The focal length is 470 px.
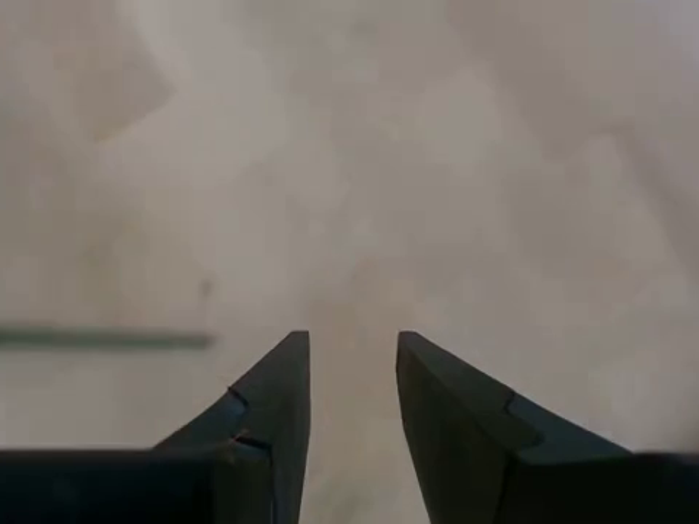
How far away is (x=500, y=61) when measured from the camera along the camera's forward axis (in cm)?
24.7

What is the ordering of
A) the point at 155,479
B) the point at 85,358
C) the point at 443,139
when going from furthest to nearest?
the point at 443,139, the point at 85,358, the point at 155,479

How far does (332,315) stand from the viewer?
0.222 metres

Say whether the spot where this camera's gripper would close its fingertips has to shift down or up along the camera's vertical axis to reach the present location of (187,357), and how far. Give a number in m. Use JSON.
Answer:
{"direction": "down", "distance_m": 0.025}

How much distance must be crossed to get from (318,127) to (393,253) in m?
0.074

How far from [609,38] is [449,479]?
262 millimetres

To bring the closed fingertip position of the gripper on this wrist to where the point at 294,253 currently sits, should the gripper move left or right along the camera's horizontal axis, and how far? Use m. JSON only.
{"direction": "left", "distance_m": 0.028}

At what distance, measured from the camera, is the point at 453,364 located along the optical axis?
0.289 feet

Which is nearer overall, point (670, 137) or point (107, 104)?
point (107, 104)

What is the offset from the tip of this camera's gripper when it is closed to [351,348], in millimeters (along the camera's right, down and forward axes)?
(-1, 21, 110)

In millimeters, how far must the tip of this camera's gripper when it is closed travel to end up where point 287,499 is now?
44

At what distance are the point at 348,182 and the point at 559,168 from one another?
105 millimetres

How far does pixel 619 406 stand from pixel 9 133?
1.062 feet

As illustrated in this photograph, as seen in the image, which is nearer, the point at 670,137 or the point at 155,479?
the point at 155,479

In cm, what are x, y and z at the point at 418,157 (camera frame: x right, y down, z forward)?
(3.4, -5.2, 23.6)

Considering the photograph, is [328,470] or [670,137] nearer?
[328,470]

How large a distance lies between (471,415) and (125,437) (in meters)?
0.191

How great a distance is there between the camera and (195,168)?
226mm

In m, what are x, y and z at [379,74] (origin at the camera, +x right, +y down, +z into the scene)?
(0.015, -0.095, 0.241)

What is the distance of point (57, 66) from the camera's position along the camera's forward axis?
0.749ft

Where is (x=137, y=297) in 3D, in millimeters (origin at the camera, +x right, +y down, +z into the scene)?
(-101, 17, 215)

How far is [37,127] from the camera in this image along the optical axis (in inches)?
8.77

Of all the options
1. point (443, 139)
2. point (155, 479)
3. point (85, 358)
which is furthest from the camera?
point (443, 139)

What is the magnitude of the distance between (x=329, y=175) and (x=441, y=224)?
0.196 feet

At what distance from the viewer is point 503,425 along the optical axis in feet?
0.214

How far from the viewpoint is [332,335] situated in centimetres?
22.0

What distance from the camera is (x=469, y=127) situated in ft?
0.790
